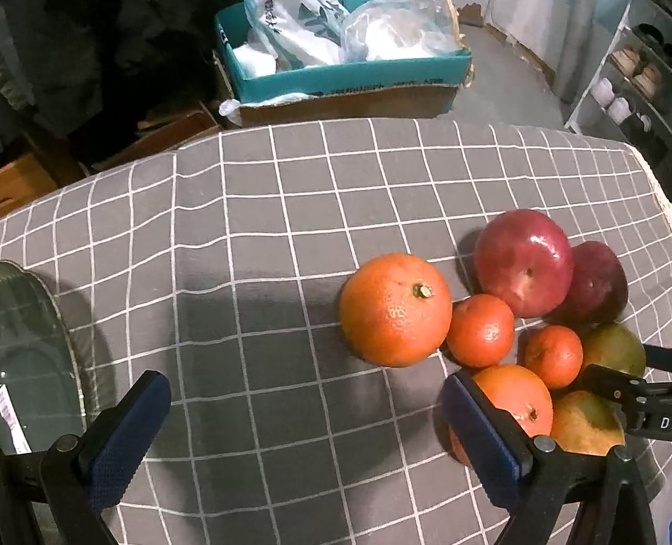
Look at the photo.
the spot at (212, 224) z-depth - 0.203 metres
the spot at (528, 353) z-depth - 0.194 metres
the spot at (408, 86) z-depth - 0.407 metres
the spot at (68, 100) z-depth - 0.294 metres
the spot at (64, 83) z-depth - 0.270 metres
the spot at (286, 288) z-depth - 0.197 metres
